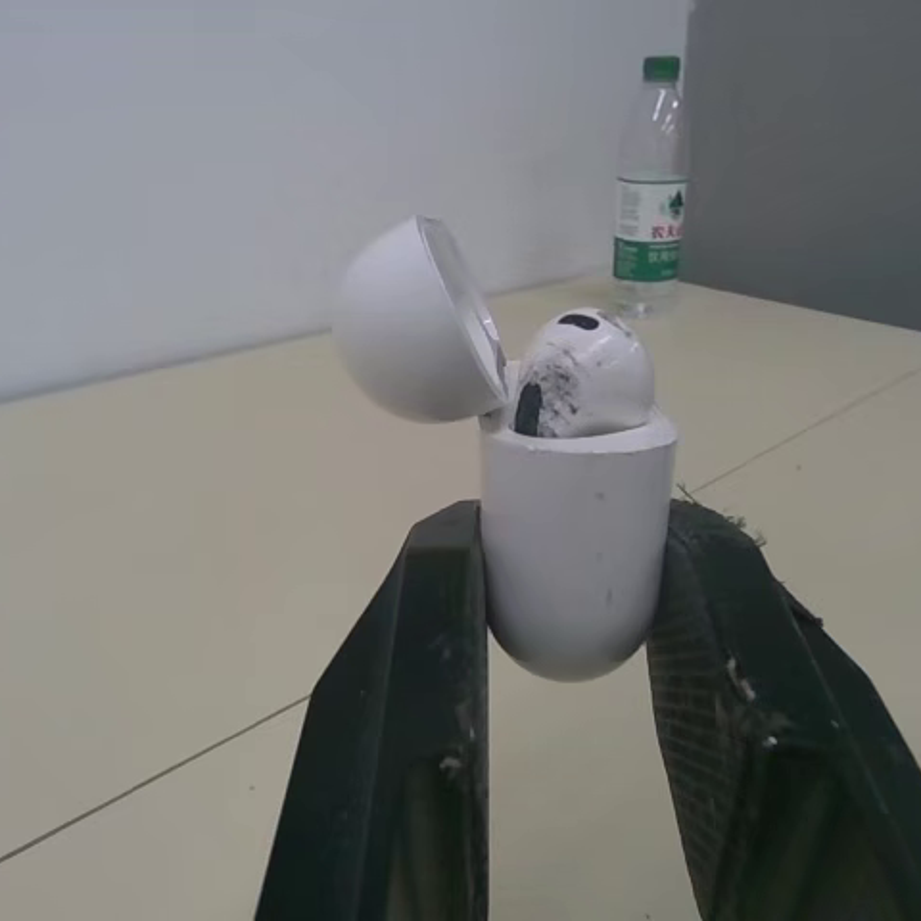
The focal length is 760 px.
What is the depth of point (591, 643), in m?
0.08
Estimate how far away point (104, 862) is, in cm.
20.7
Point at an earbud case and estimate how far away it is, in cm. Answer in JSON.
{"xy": [576, 545], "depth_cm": 7.5}
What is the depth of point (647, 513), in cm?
7.6
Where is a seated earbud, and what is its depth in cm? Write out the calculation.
Location: (580, 371)
Opposite edges: (519, 373), (653, 373)
Size in pixels = 653 − 519 = 134 px
Real size ≈ 1.4 cm
Depth = focal length × real size ÷ size in pixels = 760 × 1.4 ÷ 134 = 7.9 cm
